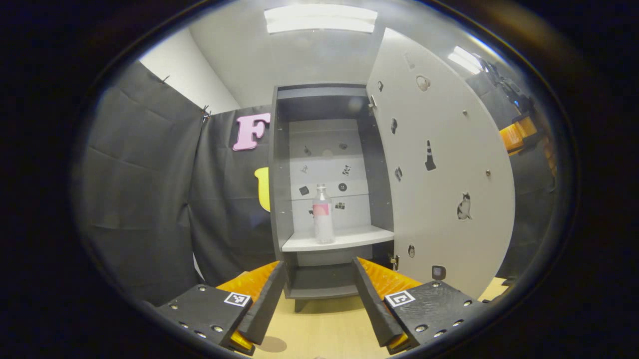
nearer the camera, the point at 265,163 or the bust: not in frame
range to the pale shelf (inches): 21.0
